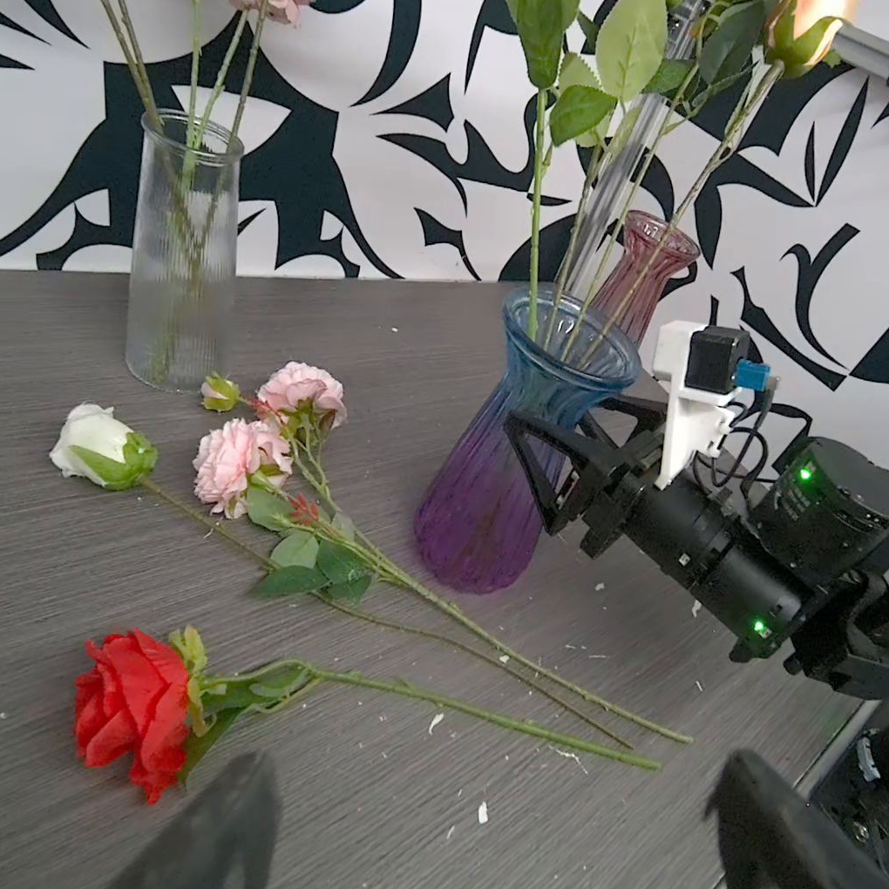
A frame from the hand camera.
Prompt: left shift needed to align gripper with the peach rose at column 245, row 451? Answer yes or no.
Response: Yes.

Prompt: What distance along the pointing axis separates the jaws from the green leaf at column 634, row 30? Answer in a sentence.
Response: The axial distance from the jaws to the green leaf at column 634, row 30 is 37.7 cm.

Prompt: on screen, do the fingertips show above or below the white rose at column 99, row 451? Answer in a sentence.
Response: The fingertips appear below the white rose at column 99, row 451 in the image.

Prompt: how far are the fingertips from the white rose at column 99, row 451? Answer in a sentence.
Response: The white rose at column 99, row 451 is located 42.1 cm from the end effector's fingertips.

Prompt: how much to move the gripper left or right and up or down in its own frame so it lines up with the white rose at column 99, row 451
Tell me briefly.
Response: Go 27.0 cm to the left and 9.3 cm down.

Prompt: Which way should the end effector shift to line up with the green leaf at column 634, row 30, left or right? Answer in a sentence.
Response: To reach the green leaf at column 634, row 30, the hand has to go right.

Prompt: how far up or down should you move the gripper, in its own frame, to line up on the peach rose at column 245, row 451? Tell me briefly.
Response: You'd move 10.5 cm down.

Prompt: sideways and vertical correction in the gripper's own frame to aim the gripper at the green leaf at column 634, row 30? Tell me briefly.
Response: You'd move 9.6 cm to the right and 14.7 cm up.

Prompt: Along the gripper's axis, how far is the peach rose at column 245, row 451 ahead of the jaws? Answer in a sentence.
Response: The forward offset of the peach rose at column 245, row 451 from the gripper's fingertips along the gripper's axis is 33.4 cm.

